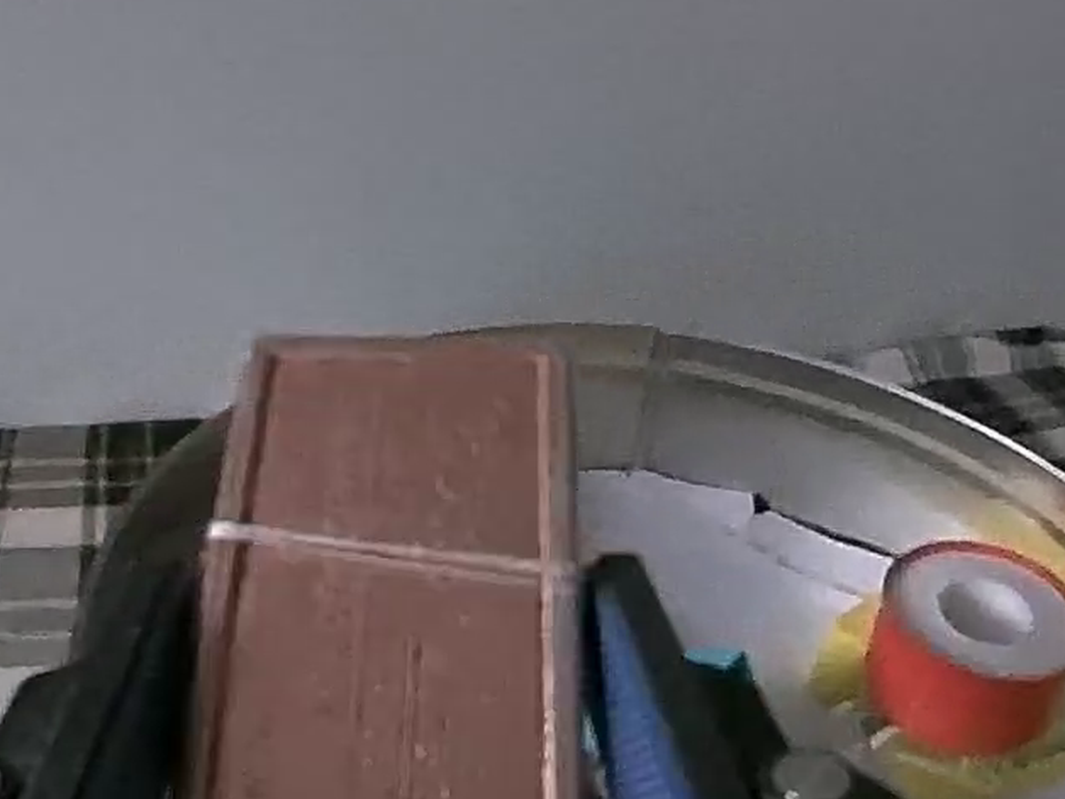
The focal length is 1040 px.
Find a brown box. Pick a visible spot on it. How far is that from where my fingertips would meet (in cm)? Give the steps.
Where the fingertips would meet: at (382, 592), depth ≈ 13.1 cm
Brown box: at (382, 718), depth ≈ 9.9 cm
Forward = object depth − fingertip depth = 9.9 − 13.1 = -3.2 cm
Right of the fingertips ≈ 0.0 cm
Down from the fingertips ≈ 0.5 cm
Total distance = √(forward² + right² + down²) = √((-3.2)² + 0.0² + 0.5²) = 3.2 cm
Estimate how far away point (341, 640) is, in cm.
10.5
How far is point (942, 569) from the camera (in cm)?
22.5
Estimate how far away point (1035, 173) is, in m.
0.414
